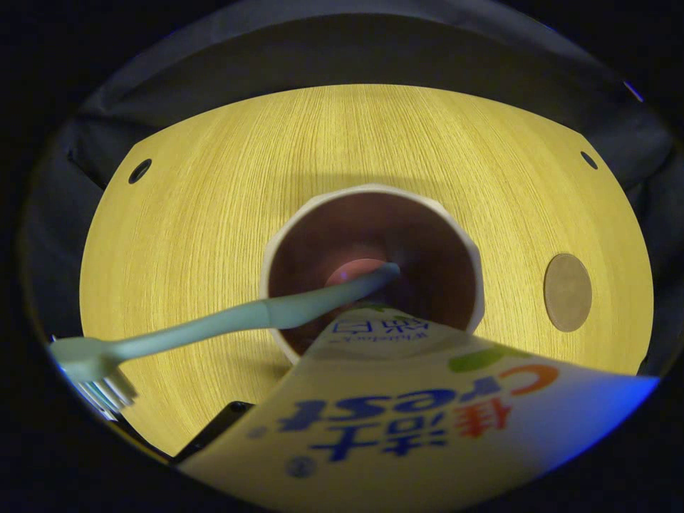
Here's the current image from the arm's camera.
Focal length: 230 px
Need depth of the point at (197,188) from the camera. 9.8 inches
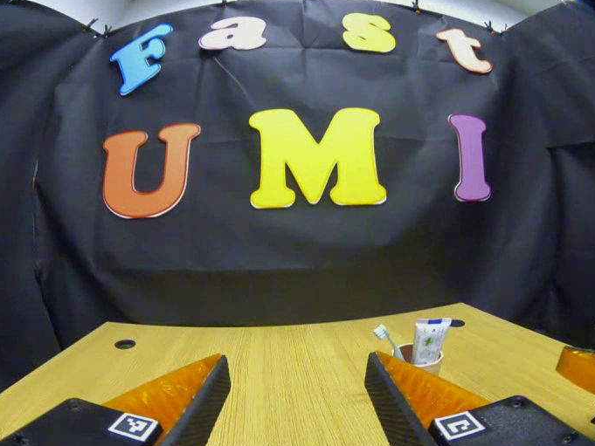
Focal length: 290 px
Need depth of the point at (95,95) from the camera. 20.0 inches
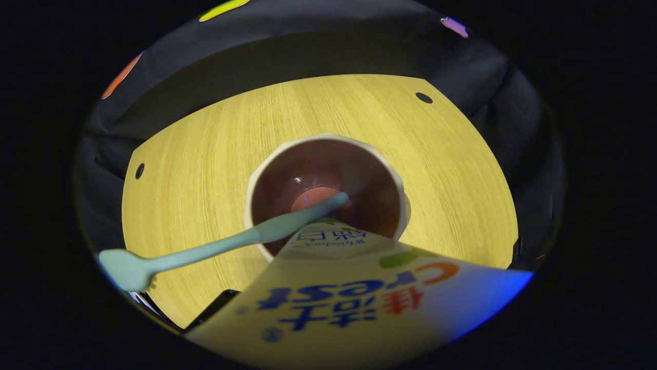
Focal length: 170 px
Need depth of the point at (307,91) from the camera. 11.4 inches
